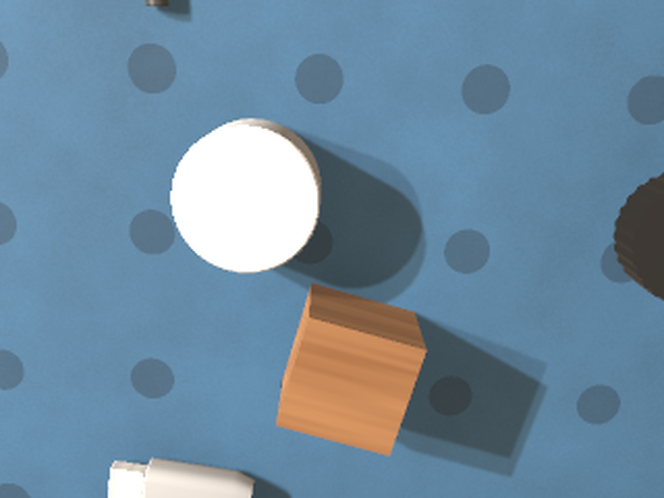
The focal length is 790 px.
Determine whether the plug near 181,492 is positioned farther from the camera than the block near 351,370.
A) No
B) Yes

B) Yes

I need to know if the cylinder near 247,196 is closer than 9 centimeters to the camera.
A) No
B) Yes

A) No

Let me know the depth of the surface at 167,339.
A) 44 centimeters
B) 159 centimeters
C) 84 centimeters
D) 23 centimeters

D) 23 centimeters

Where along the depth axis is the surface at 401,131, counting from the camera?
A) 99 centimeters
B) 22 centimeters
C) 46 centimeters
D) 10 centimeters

B) 22 centimeters

